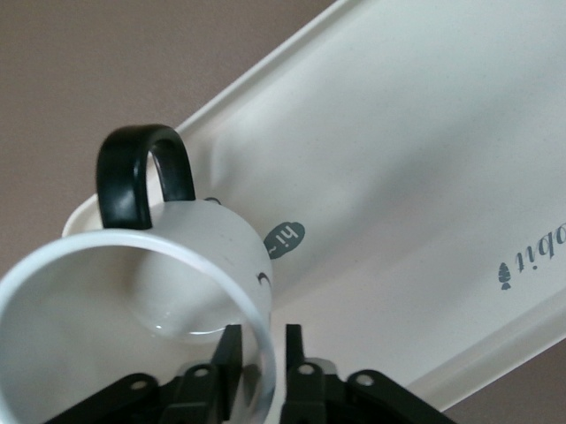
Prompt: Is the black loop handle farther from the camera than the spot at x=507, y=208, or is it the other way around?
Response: My answer is the spot at x=507, y=208.

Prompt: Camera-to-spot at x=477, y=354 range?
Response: I'd estimate 0.208 m.

